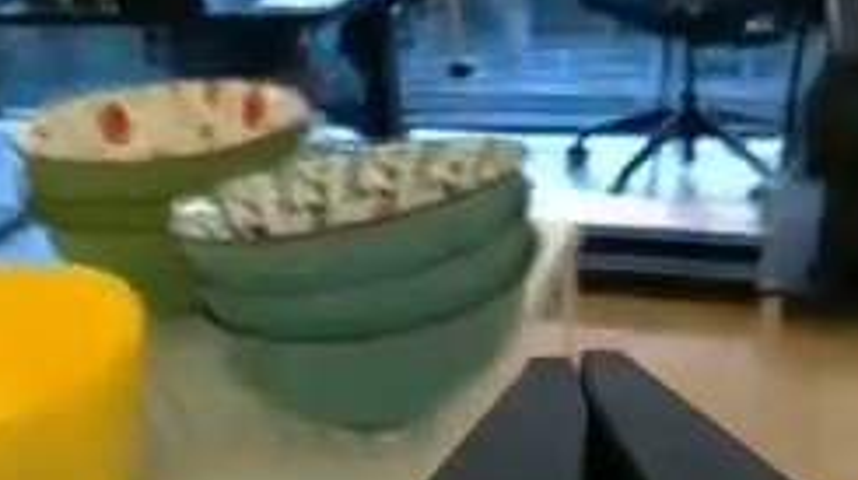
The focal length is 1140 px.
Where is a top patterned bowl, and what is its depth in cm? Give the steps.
Location: (141, 166)
Edges: (25, 161), (306, 119)
Size in the image = √((306 − 25)² + (161 − 119)²) = 284 px
True size ≈ 10.7 cm
Distance from the camera = focal length × true size / size in the image = 1140 × 10.7 / 284 = 43.0 cm
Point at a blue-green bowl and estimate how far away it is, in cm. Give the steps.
Location: (407, 303)
Edges: (220, 325), (519, 264)
Size in the image = √((519 − 220)² + (325 − 264)²) = 305 px
True size ≈ 9.2 cm
Distance from the camera = focal length × true size / size in the image = 1140 × 9.2 / 305 = 34.4 cm
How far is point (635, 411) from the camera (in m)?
0.09
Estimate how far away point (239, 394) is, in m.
0.40
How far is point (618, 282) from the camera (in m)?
0.77
